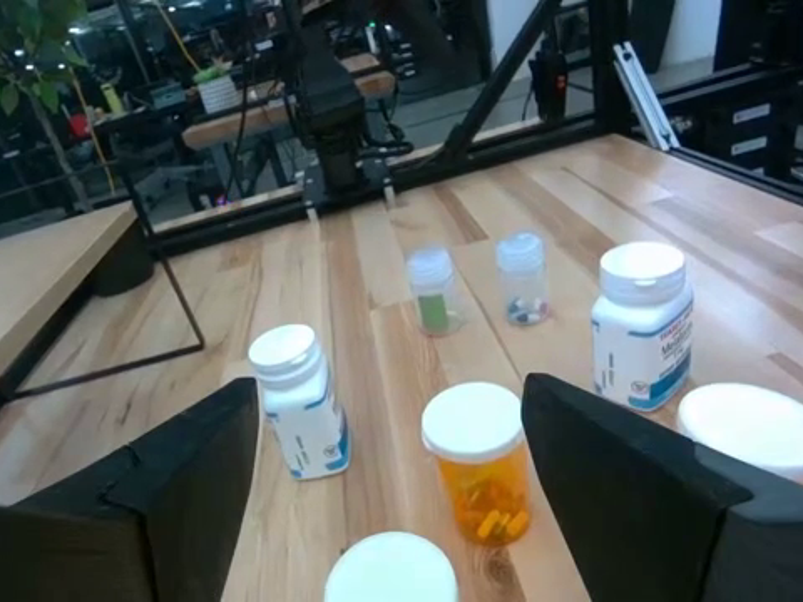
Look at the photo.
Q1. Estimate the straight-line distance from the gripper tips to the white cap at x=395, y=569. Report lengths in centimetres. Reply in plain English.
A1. The Euclidean distance from the gripper fingertips to the white cap at x=395, y=569 is 10.1 centimeters.

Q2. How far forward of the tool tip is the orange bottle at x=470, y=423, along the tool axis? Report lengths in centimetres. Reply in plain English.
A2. Along where the gripper points, the separation between its tips and the orange bottle at x=470, y=423 is 10.4 centimeters.

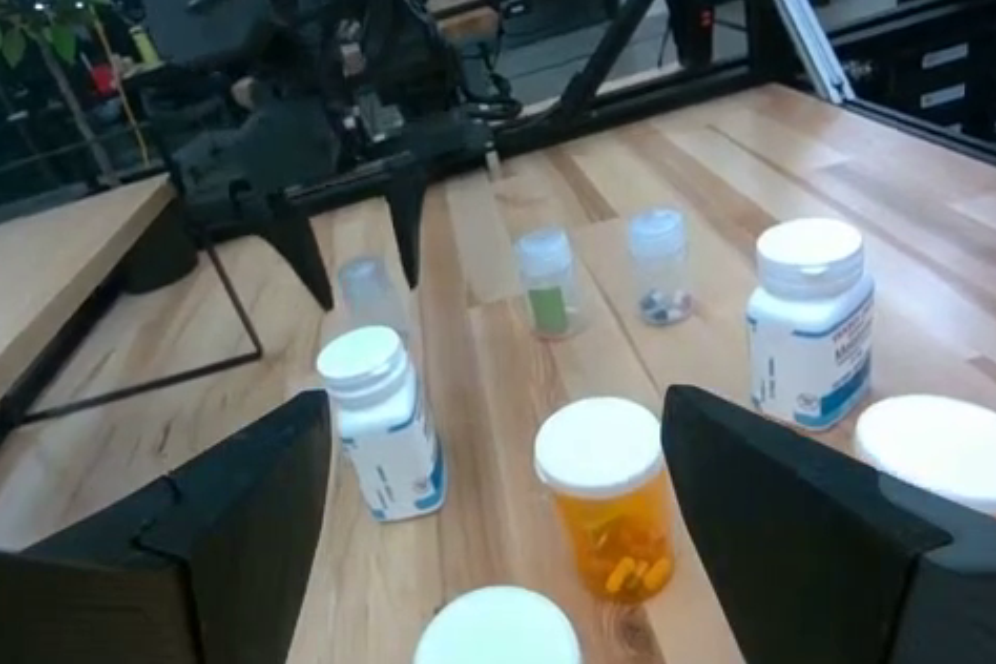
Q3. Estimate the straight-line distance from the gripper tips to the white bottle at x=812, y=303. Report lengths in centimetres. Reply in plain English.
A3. The Euclidean distance from the gripper fingertips to the white bottle at x=812, y=303 is 21.5 centimeters.

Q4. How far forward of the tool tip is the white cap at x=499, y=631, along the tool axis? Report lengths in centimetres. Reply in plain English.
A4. Along where the gripper points, the separation between its tips and the white cap at x=499, y=631 is 4.5 centimeters.

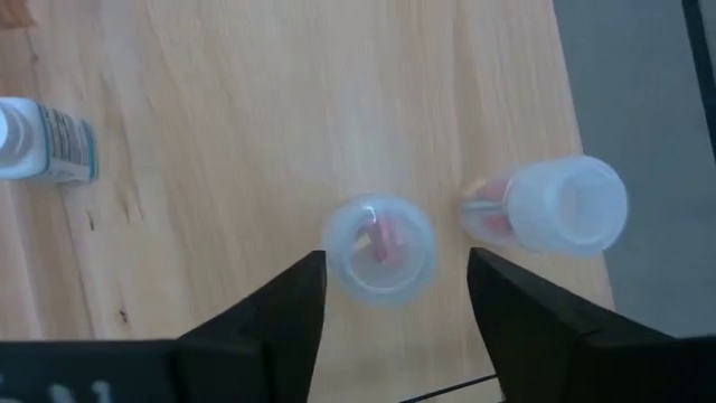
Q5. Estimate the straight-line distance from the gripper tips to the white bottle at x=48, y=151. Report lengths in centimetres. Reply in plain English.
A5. The Euclidean distance from the gripper fingertips to the white bottle at x=48, y=151 is 24.7 centimeters.

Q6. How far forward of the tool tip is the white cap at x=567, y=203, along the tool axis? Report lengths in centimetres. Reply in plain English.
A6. Along where the gripper points, the separation between its tips and the white cap at x=567, y=203 is 7.9 centimeters.

